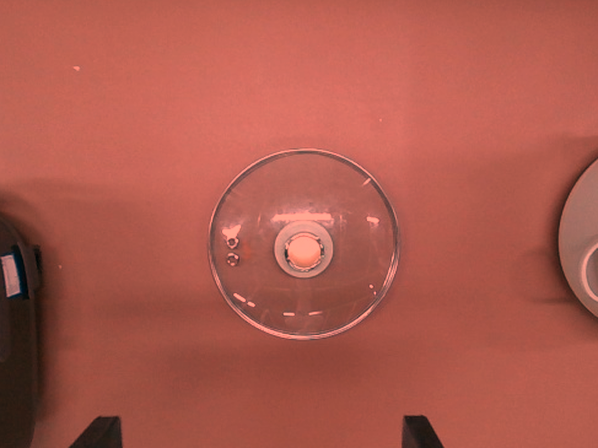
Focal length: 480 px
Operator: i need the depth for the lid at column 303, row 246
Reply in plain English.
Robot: The lid at column 303, row 246 sits about 54.6 cm away.
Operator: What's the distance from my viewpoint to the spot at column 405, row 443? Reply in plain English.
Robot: Its depth is about 15.4 cm.
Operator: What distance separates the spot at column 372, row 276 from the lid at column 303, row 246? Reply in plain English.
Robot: 11.4 cm or so.
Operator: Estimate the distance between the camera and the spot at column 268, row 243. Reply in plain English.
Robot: Looks like 60.0 cm.
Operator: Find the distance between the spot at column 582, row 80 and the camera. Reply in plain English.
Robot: Roughly 59.6 cm from the viewpoint.
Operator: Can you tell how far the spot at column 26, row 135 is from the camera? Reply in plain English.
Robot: Maybe 58.5 cm.
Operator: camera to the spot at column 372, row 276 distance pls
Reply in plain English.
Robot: About 60.5 cm.
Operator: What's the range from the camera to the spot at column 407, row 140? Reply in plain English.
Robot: Around 59.7 cm.
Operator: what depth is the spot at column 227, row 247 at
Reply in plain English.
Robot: About 59.9 cm from the camera.
